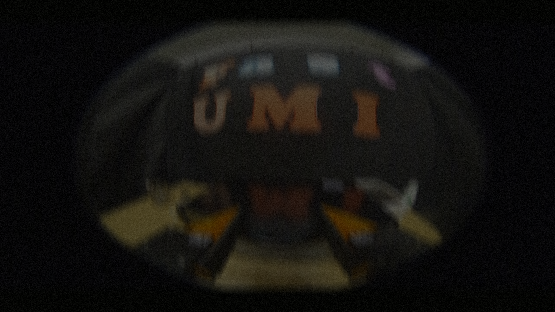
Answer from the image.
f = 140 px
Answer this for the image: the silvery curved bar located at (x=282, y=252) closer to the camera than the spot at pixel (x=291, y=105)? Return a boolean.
true
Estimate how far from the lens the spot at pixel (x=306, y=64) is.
61.5 cm
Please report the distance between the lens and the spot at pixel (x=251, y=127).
73.0 cm
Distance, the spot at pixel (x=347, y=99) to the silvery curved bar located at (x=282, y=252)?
77.8 cm
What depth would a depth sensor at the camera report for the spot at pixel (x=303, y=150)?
70.1 cm
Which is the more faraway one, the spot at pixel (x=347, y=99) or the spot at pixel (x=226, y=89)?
the spot at pixel (x=226, y=89)
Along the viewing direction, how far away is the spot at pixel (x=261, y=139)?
73.1 cm
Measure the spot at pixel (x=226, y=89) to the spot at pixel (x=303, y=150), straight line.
63.5 cm
